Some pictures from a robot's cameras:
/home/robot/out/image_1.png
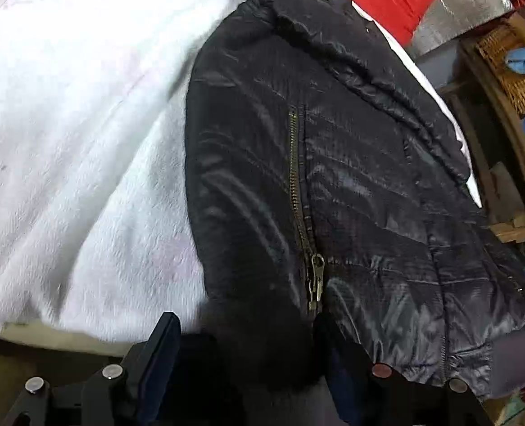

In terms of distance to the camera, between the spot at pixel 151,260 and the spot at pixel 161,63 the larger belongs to the spot at pixel 161,63.
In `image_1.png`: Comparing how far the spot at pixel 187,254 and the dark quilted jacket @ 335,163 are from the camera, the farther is the dark quilted jacket @ 335,163.
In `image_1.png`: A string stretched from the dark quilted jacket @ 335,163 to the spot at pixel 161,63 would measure 15.2 cm.
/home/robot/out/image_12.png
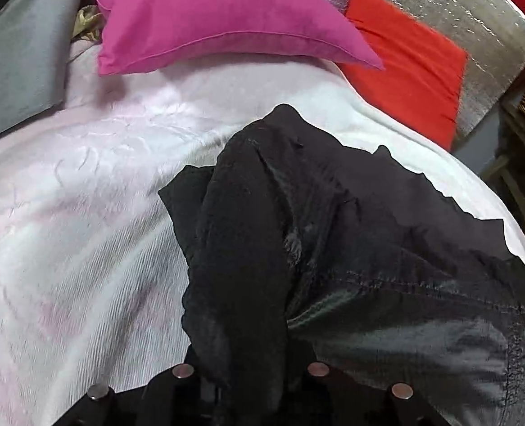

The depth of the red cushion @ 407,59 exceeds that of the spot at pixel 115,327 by 40.6 cm.
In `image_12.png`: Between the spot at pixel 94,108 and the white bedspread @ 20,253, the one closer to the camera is the white bedspread @ 20,253.
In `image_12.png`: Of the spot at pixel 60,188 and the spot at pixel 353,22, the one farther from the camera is the spot at pixel 353,22.
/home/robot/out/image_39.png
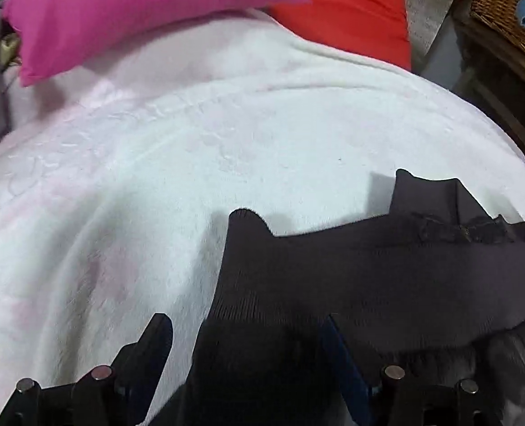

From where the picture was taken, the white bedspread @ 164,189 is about 19.9 cm away.
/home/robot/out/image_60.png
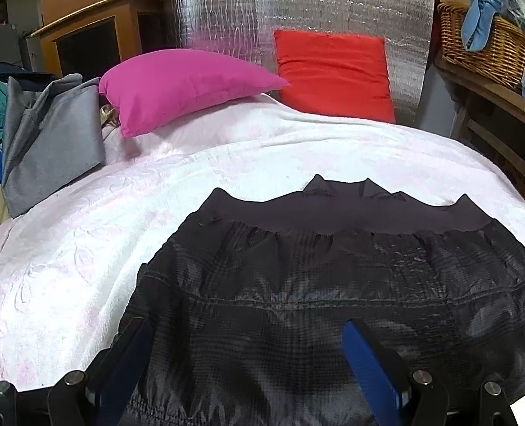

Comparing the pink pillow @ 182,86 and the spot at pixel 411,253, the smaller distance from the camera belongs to the spot at pixel 411,253.
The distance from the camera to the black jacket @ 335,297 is 21.3 cm.
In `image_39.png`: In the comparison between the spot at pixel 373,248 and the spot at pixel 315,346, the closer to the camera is the spot at pixel 315,346.
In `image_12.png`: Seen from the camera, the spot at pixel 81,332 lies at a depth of 13.7 cm.
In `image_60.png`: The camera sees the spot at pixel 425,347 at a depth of 16.8 cm.
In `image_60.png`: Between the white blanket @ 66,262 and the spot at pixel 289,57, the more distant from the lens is the spot at pixel 289,57.
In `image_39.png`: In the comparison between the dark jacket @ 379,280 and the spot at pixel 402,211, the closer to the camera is the dark jacket @ 379,280.
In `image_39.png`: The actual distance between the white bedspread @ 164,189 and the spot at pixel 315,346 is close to 15.2 cm.
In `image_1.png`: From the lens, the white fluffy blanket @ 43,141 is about 12.6 cm away.
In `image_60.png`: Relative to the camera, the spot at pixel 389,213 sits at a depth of 32.4 cm.
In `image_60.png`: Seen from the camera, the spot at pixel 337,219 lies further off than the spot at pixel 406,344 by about 13.7 cm.
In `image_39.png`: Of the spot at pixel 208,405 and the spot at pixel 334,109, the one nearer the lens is the spot at pixel 208,405.
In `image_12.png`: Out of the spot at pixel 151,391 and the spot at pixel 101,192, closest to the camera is the spot at pixel 151,391.
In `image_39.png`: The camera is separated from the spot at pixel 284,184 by 22.2 cm.
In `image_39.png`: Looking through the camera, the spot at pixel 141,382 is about 6.8 cm away.
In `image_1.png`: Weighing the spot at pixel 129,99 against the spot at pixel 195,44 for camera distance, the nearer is the spot at pixel 129,99.
